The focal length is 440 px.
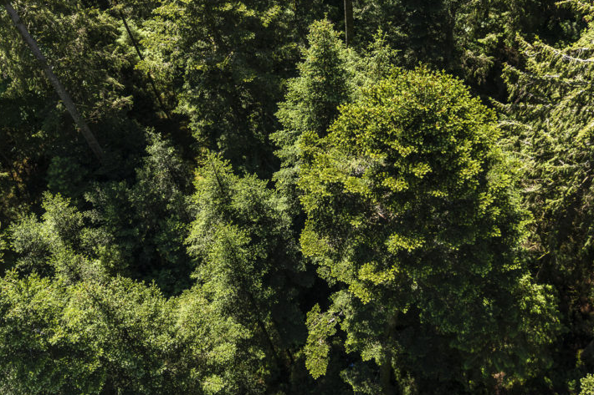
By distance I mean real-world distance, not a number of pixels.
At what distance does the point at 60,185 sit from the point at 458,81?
22.6 m

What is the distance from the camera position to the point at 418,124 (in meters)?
11.7

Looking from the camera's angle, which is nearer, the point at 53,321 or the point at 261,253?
the point at 53,321

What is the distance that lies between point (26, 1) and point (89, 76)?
3.86 meters

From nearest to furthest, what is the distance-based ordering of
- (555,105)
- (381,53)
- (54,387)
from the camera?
(54,387) < (555,105) < (381,53)

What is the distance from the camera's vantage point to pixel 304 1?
2703 centimetres

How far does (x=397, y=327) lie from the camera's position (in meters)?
18.1

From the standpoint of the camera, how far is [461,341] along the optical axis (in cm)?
1368

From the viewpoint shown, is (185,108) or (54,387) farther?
(185,108)

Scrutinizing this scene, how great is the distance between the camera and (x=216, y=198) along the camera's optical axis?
18470mm

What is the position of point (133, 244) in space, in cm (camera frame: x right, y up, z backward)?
(-844, -258, -2450)

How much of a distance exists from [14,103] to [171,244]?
13018 millimetres

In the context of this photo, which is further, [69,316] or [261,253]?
[261,253]

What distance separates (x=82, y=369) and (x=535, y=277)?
16.6 m

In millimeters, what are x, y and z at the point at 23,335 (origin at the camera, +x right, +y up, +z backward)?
(-7495, -3910, -13137)

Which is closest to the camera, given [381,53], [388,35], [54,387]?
[54,387]

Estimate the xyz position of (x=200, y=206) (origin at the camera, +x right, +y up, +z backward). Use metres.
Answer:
(-4.04, -0.47, -19.80)

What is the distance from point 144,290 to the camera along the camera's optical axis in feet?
53.6

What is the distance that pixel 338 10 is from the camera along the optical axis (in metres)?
29.8

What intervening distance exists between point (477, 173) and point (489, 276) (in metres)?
3.68

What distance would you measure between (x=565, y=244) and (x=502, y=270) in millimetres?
6399

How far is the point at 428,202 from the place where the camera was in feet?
40.1

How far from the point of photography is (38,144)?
29755 mm
